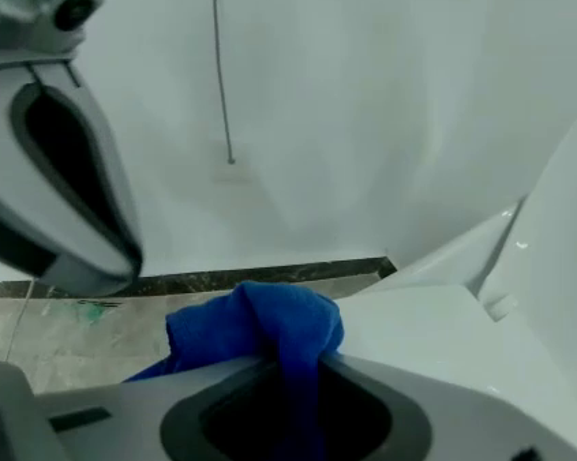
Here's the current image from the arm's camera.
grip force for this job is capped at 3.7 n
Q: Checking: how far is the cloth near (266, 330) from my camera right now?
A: 101 mm
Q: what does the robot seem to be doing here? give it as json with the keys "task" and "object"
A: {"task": "holding or moving a cloth", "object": "blue cloth"}
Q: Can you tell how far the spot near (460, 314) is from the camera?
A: 145 mm
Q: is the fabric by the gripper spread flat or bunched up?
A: bunched up
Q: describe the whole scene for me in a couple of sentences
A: a grey and black gripper is at the bottom of the view with a bunched blue cloth at it, and another grey and black part shows at the left. behind it are pale walls with a thin dark cord hanging down, a greyish floor with a dark strip along the wall, and smooth white surfaces on the right.
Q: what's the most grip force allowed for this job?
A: the grip force can go up to 3.7 n.
